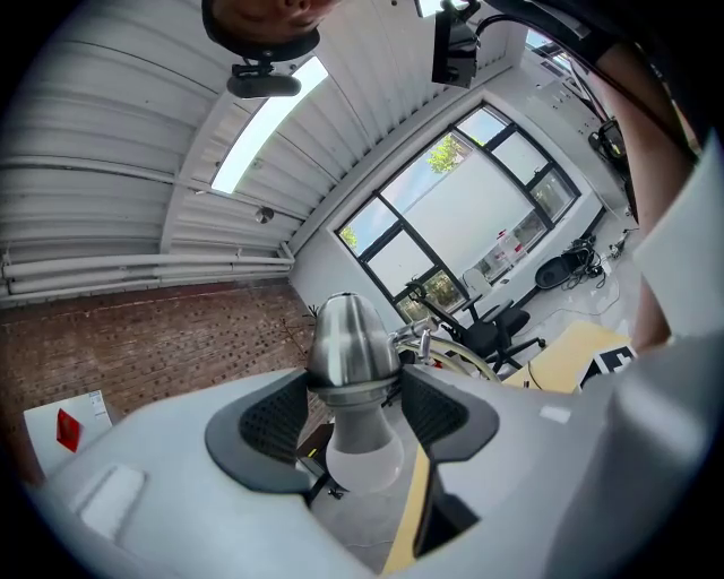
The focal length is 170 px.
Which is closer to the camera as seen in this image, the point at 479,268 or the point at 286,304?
the point at 479,268

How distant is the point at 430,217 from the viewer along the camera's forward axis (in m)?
2.275

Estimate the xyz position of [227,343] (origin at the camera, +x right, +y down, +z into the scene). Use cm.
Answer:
(-136.3, 59.5, 148.9)

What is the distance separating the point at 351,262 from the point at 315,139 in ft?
5.428

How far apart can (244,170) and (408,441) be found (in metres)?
2.644

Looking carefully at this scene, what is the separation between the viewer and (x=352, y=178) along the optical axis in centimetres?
224.1

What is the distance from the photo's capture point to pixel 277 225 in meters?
2.283

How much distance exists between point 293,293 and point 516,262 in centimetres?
345.9

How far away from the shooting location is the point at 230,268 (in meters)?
1.758

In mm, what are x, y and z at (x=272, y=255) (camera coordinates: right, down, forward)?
(-1485, -552, 2747)

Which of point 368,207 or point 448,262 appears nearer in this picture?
point 448,262

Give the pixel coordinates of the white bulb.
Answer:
[362,455]

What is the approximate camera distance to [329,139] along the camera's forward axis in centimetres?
156.7

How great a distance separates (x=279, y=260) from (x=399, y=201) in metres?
2.008

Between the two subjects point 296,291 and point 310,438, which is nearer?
point 310,438

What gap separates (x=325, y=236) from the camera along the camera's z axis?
2629 millimetres

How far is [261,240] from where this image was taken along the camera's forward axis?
2306mm

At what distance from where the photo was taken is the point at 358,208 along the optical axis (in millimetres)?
2652
